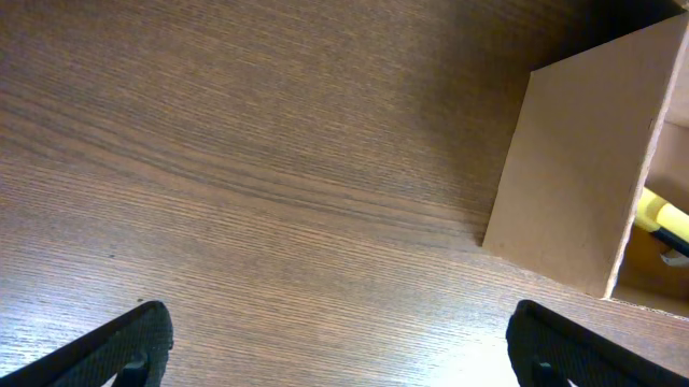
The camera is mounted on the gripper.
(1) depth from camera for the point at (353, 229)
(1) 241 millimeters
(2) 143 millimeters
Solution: 1
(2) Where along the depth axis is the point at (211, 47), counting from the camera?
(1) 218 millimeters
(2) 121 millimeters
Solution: 1
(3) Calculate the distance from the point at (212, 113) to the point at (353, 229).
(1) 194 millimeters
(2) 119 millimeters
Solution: 2
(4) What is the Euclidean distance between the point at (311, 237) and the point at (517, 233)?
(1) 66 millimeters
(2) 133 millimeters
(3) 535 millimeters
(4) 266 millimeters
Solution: 2
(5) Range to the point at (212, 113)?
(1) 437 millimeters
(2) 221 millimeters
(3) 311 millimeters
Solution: 2
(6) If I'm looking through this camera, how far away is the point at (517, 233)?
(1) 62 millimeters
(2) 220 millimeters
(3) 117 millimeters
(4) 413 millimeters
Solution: 2
